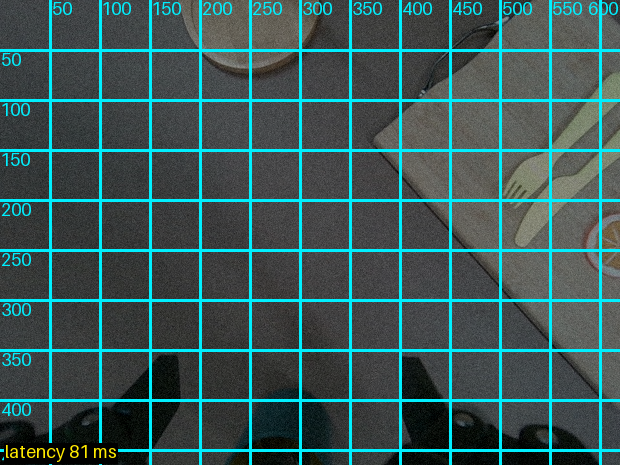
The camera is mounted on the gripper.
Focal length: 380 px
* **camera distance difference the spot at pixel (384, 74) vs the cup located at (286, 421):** 3.3 in
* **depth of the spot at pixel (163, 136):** 15.0 in
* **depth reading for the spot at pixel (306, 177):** 14.6 in
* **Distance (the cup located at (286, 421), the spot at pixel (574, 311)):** 10.7 in
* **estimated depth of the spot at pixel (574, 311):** 13.2 in
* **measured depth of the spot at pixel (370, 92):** 14.6 in
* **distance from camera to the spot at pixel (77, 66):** 15.3 in
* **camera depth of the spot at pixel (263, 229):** 14.5 in
